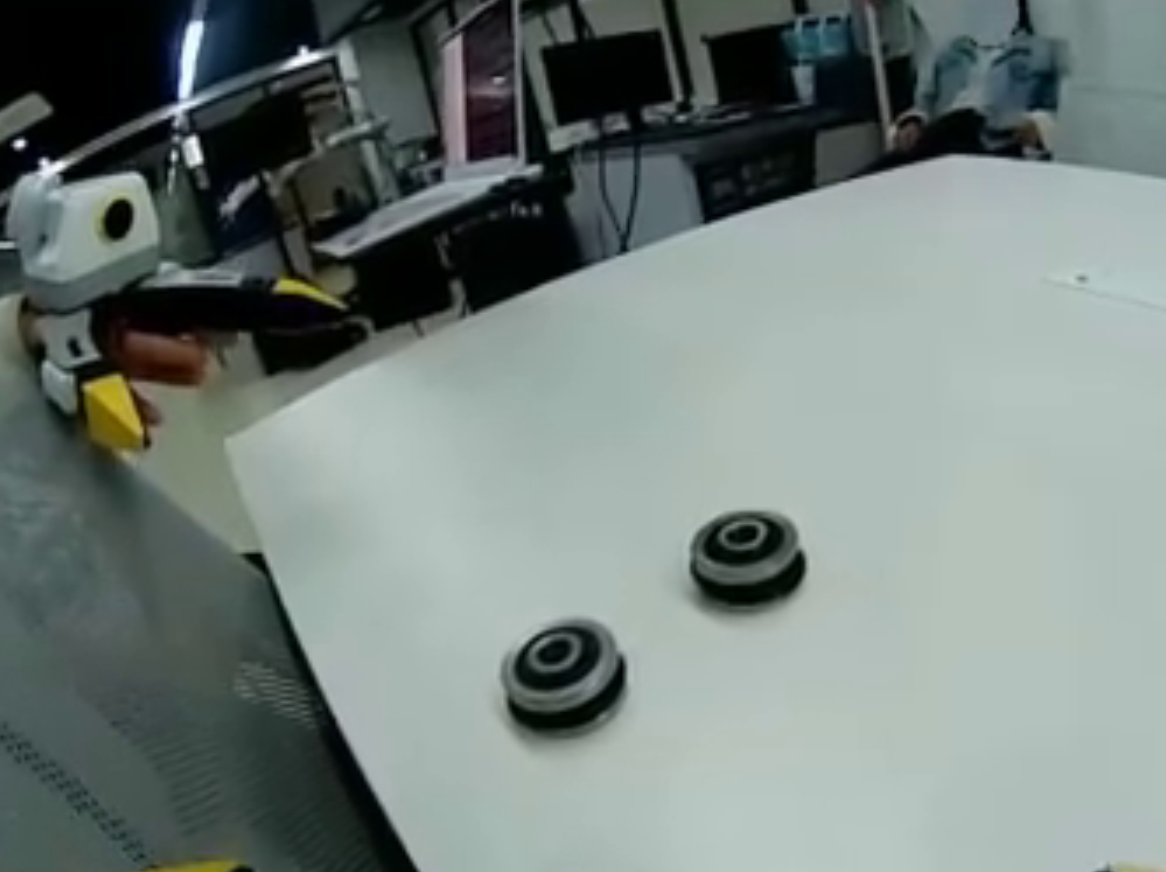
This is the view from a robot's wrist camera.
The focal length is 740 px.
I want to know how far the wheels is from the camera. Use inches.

approximately 9.5 inches

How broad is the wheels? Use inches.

approximately 1.7 inches

